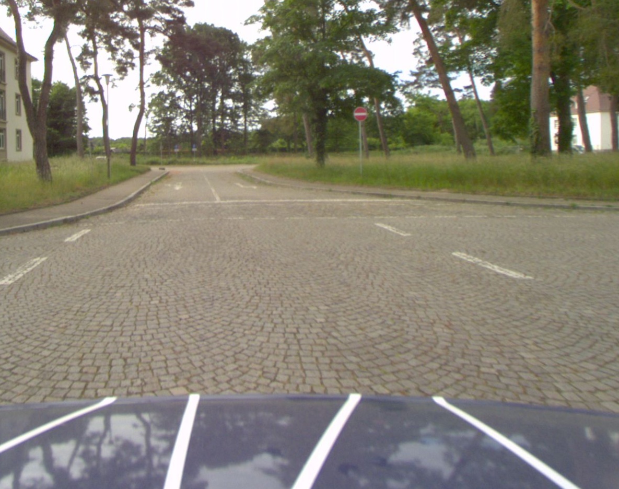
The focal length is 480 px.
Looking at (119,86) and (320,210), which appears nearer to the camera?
(320,210)

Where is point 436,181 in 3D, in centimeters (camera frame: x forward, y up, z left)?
(1898, 244, -442)

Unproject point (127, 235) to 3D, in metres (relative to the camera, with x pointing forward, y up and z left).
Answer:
(9.31, 0.13, 3.73)

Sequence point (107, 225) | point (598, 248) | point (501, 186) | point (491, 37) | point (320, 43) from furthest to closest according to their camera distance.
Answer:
point (491, 37), point (320, 43), point (501, 186), point (107, 225), point (598, 248)

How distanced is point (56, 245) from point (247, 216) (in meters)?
5.35

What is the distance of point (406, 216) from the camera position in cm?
1345

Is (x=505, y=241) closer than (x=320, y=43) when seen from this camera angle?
Yes

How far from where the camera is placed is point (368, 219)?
12.7m

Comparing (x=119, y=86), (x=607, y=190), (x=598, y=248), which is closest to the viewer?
(x=598, y=248)

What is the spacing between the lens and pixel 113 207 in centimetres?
1394

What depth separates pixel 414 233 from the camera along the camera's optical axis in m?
10.6

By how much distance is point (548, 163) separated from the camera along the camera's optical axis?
17.8 metres

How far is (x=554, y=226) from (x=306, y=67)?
50.5ft

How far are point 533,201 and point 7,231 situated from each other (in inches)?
589

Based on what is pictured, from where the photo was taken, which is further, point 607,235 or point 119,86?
point 119,86

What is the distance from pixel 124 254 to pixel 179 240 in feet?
4.63

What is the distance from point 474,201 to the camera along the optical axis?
16.7m

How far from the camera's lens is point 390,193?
1919cm

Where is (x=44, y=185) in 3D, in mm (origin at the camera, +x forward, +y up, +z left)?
(15967, 2015, 9839)

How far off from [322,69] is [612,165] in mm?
12172

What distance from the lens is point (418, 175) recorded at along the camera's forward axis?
1935 cm

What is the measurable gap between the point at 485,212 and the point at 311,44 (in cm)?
1394

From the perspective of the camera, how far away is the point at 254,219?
11972 millimetres
